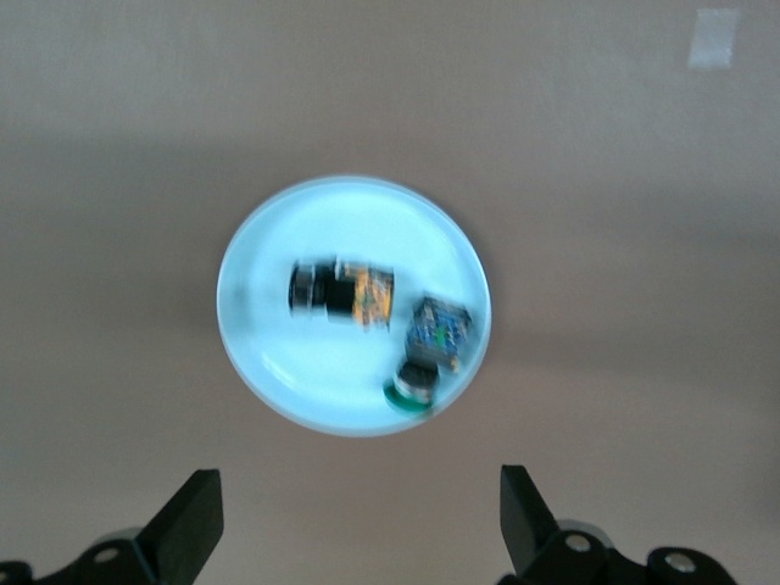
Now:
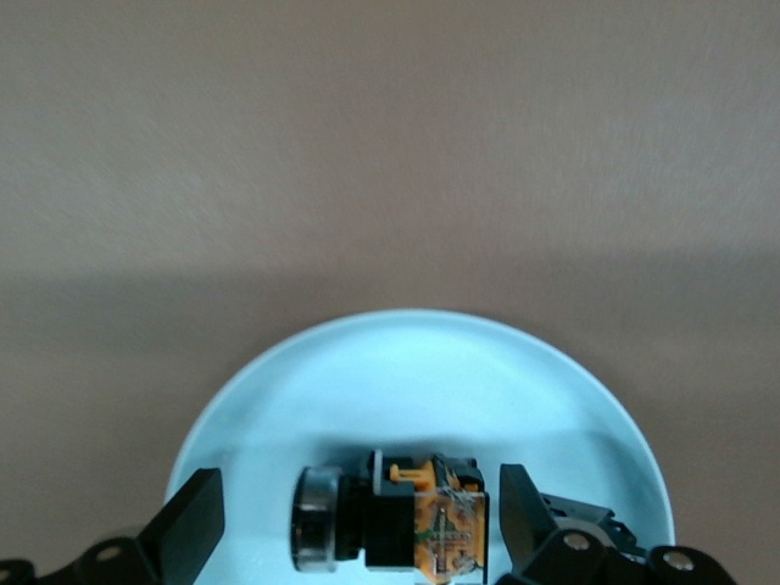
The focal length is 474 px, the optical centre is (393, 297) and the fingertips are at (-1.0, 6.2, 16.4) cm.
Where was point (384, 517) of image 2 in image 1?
[339, 290]
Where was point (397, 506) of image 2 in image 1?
[346, 286]
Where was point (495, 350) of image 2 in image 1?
[411, 209]
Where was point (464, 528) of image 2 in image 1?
[380, 300]
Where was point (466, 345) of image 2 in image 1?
[395, 204]
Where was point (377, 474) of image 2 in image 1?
[337, 269]
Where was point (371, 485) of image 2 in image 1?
[334, 275]
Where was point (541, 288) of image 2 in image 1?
[442, 176]
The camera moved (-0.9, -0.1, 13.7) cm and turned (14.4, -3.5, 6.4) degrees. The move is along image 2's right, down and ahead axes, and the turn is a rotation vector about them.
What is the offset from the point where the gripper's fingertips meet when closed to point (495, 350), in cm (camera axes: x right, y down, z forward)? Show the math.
Same point in image 1: (411, 209)
Lens distortion: small
With the camera's turn undone = (411, 209) rotated by (-14.4, 3.5, -6.4) degrees = (437, 326)
Disparity in x = 437 - 495 = -58 px
Pixels from centre = 437 - 393 = 44 px
Depth = (focal length · move right - pixels from centre · move ahead) / disparity = (474 · (-0.9) - 44 · 13.7) / (-58) = (-426.6 - 602.8) / (-58) = -1029.4 / (-58) = 17.7 cm
Right of the camera = (x - centre x) · depth / focal length = (495 - 393) · 17.7 / 474 = 3.8 cm
Down from the camera = (y - centre y) · depth / focal length = (350 - 297) · 17.7 / 474 = 2.0 cm
From the fingertips = (right, down, depth) - fingertips = (3.8, 2.0, 17.7) - (-1.0, 6.2, 16.4) = (4.8, -4.2, 1.3) cm
Between the fingers? no
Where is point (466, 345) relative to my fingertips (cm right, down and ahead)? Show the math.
Same point in image 1: (395, 204)
Lens distortion: small
With the camera's turn undone = (395, 204) rotated by (-14.4, 3.5, -6.4) degrees = (420, 323)
Disparity in x = 420 - 466 = -46 px
Pixels from centre = 420 - 393 = 27 px
Depth = (focal length · move right - pixels from centre · move ahead) / disparity = (474 · (-0.9) - 27 · 13.7) / (-46) = (-426.6 - 369.9) / (-46) = -796.5 / (-46) = 17.3 cm
Right of the camera = (x - centre x) · depth / focal length = (466 - 393) · 17.3 / 474 = 2.7 cm
Down from the camera = (y - centre y) · depth / focal length = (345 - 297) · 17.3 / 474 = 1.8 cm
From the fingertips = (right, down, depth) - fingertips = (2.7, 1.8, 17.3) - (-1.0, 6.2, 16.4) = (3.7, -4.4, 0.9) cm
Between the fingers? no
